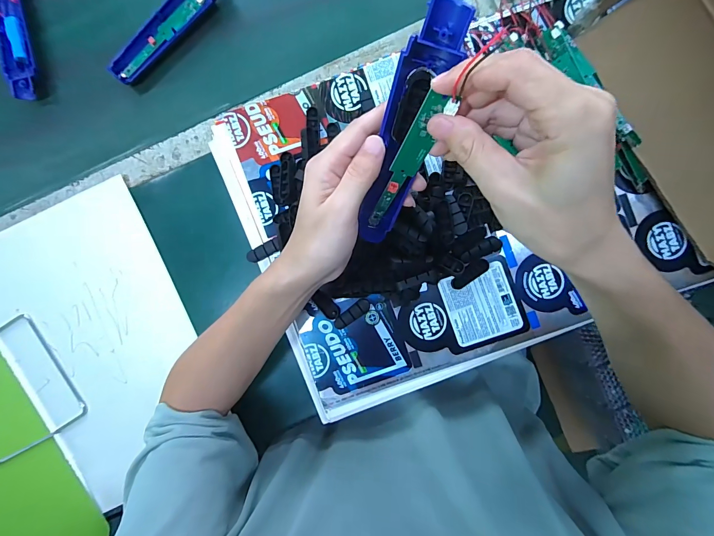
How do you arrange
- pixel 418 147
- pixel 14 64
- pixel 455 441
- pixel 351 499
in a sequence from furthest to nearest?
pixel 14 64
pixel 455 441
pixel 351 499
pixel 418 147

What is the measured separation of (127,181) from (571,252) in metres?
0.474

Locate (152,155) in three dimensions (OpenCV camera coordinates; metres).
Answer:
(-0.254, -0.140, 0.424)

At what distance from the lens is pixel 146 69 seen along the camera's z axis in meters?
0.421

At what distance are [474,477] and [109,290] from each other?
0.461 m

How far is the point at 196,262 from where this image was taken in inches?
16.59

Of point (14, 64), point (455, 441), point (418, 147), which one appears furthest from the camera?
point (14, 64)

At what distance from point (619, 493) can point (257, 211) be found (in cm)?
44.3

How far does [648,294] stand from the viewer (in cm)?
20.6

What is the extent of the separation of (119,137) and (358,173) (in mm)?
372

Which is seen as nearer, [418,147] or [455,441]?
[418,147]

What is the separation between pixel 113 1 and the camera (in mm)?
425

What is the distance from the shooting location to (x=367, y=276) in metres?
0.380

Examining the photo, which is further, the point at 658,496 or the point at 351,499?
the point at 351,499

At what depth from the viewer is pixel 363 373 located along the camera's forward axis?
404mm

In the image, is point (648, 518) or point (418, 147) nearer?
point (418, 147)

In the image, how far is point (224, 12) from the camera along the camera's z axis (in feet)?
1.419

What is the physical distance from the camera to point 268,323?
0.304 metres

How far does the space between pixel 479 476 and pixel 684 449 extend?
158mm

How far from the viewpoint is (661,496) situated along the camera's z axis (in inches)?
9.85

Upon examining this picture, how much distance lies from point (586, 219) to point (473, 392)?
351 mm

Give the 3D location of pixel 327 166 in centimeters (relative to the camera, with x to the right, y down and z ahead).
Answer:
(-2.1, -7.3, 24.5)

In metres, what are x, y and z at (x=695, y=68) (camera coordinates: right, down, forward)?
(0.432, -0.254, 0.434)
